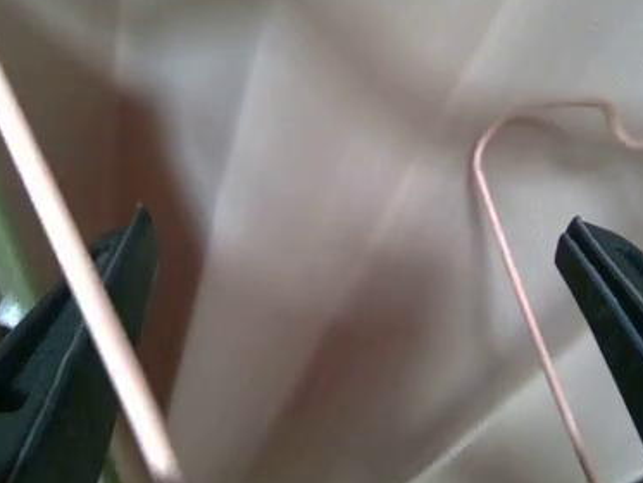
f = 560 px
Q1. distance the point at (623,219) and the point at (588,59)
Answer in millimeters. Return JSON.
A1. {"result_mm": 107}

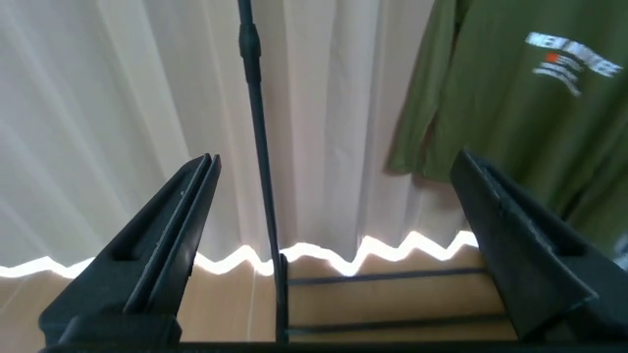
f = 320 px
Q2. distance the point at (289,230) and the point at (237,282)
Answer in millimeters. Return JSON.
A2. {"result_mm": 248}

